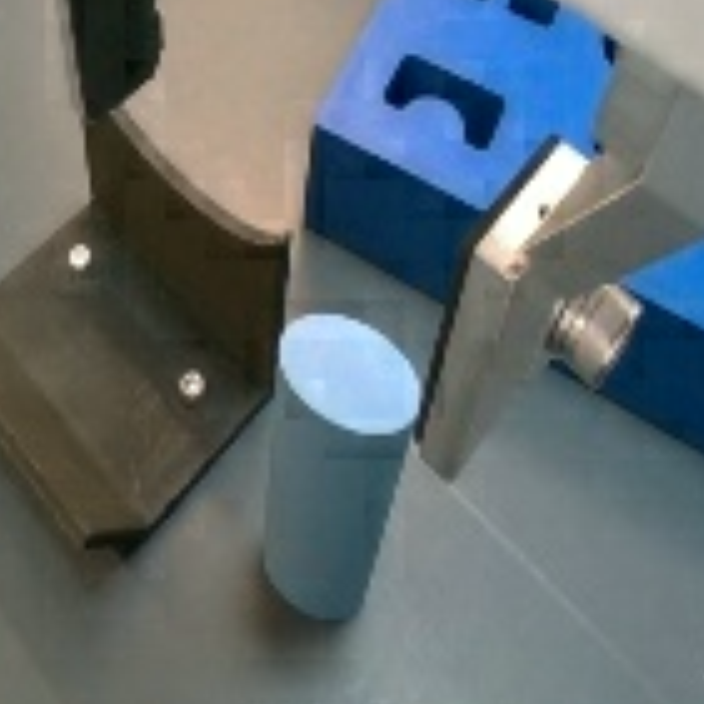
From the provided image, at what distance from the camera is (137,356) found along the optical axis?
331 millimetres

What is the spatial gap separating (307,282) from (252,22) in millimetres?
151

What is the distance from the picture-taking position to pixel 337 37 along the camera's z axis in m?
0.458

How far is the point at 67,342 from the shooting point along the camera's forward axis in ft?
1.079

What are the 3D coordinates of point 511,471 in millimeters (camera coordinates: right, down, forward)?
(66, 38, 340)

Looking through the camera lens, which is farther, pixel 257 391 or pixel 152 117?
pixel 152 117

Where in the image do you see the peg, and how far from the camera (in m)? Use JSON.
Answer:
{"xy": [342, 461], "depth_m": 0.228}

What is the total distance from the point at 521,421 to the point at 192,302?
0.150 m

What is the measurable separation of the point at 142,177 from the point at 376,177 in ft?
0.338

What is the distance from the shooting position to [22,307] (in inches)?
13.16

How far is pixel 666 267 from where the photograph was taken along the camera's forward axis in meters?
0.336

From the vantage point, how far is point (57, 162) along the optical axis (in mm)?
386

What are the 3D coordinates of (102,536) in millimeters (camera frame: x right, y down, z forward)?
(-89, 49, 267)

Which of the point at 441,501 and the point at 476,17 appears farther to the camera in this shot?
the point at 476,17

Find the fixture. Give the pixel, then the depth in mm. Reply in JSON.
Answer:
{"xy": [107, 366], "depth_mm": 326}

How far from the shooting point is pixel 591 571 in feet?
1.065

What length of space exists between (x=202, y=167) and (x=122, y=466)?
0.141 m

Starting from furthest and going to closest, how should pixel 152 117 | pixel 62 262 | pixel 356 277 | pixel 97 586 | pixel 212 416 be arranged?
pixel 152 117
pixel 356 277
pixel 62 262
pixel 212 416
pixel 97 586

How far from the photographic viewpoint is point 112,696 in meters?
0.271
